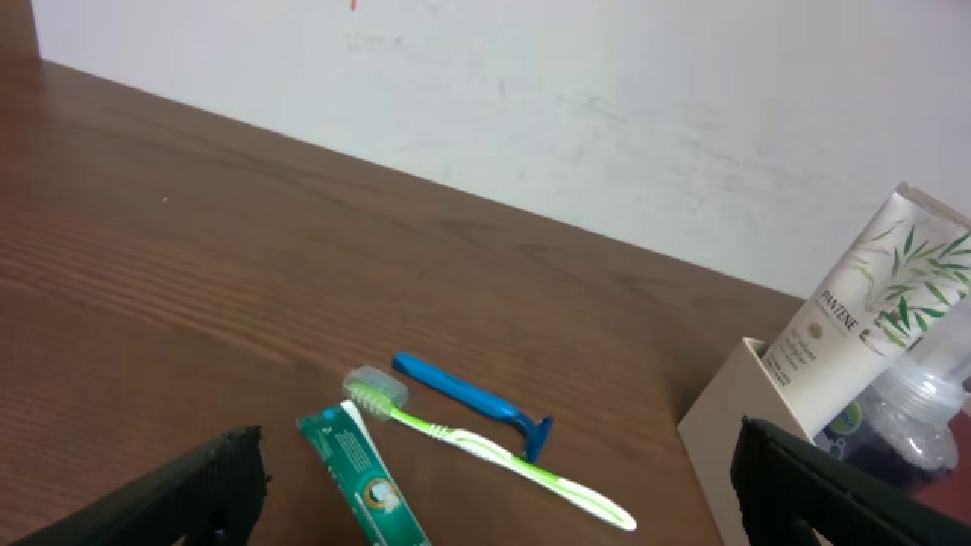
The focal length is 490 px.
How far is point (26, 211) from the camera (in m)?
0.357
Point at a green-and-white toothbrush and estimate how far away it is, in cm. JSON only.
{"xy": [369, 396], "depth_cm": 29.6}
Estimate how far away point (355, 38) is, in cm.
53.8
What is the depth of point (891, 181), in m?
0.566
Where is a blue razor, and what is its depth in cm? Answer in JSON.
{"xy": [413, 366], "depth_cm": 32.9}
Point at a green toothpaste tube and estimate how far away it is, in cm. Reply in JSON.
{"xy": [336, 431], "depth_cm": 27.0}
